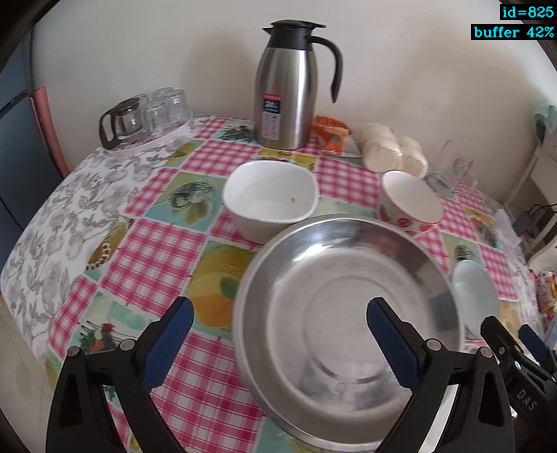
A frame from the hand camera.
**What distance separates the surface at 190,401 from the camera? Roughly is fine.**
Roughly 144mm

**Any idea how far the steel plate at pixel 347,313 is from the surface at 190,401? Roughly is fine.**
Roughly 180mm

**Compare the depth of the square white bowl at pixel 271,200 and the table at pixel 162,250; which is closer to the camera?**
The table

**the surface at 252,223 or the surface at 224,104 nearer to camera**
The surface at 252,223

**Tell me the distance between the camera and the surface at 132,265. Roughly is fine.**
Roughly 237mm

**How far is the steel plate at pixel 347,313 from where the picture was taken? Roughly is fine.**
Roughly 194mm

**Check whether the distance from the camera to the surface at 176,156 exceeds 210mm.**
Yes

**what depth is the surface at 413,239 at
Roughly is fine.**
Roughly 221mm

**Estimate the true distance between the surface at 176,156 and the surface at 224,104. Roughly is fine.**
Roughly 256mm

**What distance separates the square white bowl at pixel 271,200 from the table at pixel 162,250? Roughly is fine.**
Roughly 170mm

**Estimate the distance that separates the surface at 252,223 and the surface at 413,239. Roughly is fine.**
Roughly 188mm

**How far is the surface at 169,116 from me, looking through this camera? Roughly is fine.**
Roughly 456mm

